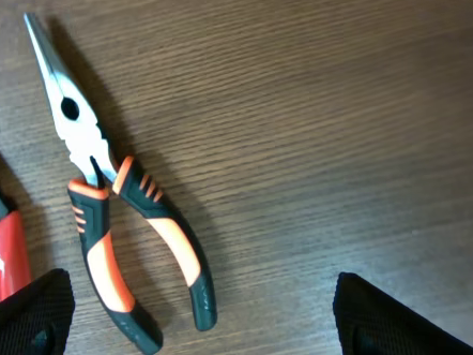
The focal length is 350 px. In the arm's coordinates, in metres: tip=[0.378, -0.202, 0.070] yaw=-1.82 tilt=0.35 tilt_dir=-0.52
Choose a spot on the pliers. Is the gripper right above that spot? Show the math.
Pliers: pixel (134, 185)
Going straight down, the gripper lands at: (189, 222)
Error right in the picture ~ -0.024 m
Error up in the picture ~ 0.019 m
Picture right, in the arm's axes = (cos(yaw), sin(yaw)) = (cos(-1.82), sin(-1.82)) = (-0.247, -0.969)
Picture up, in the arm's axes = (-sin(yaw), cos(yaw)) = (0.969, -0.247)
Move = error right * picture right + error up * picture up = -0.024 * (-0.247, -0.969) + 0.019 * (0.969, -0.247) = (0.024, 0.019) m
Goal = tip + move = (0.378, -0.202) + (0.024, 0.019) = (0.402, -0.183) m
Length of the move = sqrt(0.024**2 + 0.019**2) = 0.031 m
Lined up (within 0.02 m)? 0.031 >= 0.02, so no
